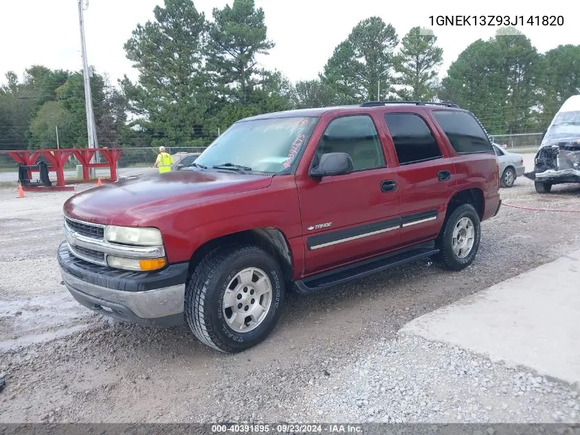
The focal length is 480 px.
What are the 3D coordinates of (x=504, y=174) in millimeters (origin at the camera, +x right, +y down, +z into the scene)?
(6552, -1304, 14604)

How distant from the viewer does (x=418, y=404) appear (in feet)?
10.0

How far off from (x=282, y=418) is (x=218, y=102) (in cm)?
4544

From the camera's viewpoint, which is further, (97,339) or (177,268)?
(97,339)

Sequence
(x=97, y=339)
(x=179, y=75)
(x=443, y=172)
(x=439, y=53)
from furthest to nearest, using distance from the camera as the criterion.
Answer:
(x=439, y=53), (x=179, y=75), (x=443, y=172), (x=97, y=339)

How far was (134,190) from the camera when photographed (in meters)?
3.89

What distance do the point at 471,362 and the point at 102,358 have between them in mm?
2877

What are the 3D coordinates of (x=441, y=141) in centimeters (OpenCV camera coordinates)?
(174, -88, 548)

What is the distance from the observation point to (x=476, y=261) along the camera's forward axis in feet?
20.6

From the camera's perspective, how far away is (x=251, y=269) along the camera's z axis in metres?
3.78

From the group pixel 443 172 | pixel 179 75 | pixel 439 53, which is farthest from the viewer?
pixel 439 53

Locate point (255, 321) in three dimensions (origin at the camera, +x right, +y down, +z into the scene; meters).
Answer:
(-0.28, 0.86, 3.91)

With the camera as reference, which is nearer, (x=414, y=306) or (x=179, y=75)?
(x=414, y=306)

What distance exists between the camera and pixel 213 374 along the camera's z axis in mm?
3555

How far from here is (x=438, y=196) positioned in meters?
5.29

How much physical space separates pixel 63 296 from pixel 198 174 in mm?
2334

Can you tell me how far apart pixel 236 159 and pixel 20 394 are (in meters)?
2.61

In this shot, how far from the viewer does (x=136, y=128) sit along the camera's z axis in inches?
1777

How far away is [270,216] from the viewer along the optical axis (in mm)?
3846

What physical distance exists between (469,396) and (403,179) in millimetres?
2353

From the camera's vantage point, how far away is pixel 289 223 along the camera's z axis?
13.0ft

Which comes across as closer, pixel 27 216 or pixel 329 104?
pixel 27 216

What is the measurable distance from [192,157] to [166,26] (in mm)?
43373
